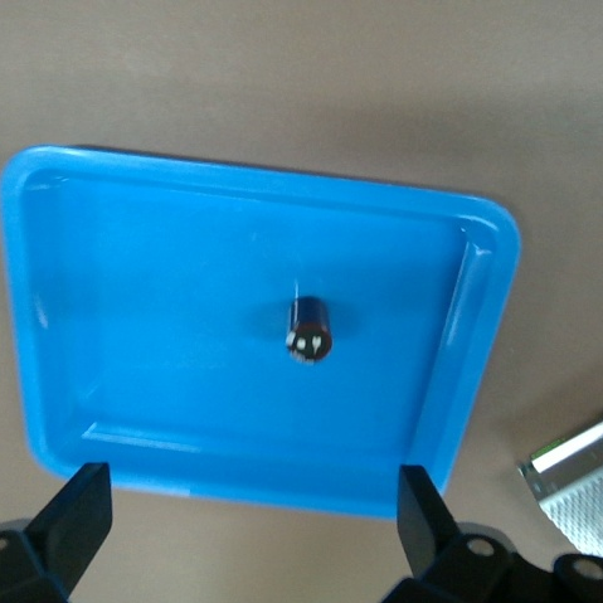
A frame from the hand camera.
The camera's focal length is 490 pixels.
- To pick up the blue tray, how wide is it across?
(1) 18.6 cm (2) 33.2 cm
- (2) 33.2 cm
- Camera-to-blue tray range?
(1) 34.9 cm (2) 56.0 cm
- (1) 34.9 cm
